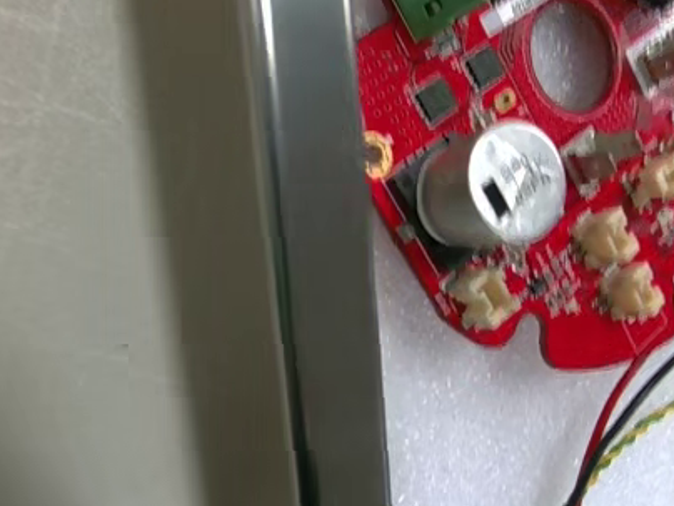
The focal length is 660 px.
- Distance of the silver-topped capacitor near <506, 182> from the lens? Measure in centimeters. Don't use digits.
- Eight centimetres
- Is the silver-topped capacitor near <506, 182>'s width under 3 centimetres?
- Yes
